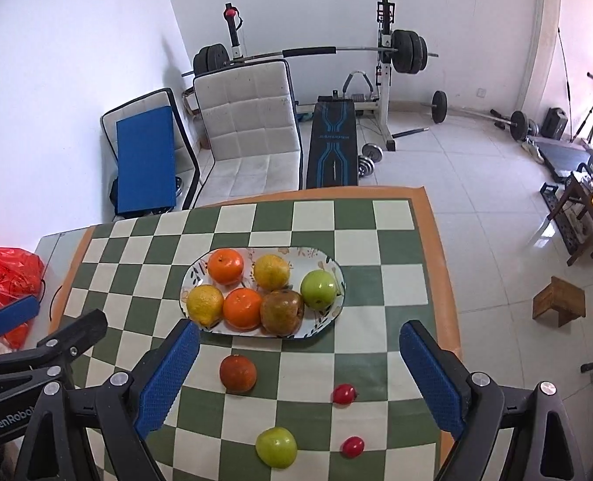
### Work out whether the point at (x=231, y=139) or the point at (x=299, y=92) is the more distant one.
point at (x=299, y=92)

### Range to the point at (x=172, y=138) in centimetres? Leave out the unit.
96.5

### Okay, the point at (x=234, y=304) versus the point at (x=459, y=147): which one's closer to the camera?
point at (x=234, y=304)

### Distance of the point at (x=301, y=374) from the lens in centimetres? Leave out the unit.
35.6

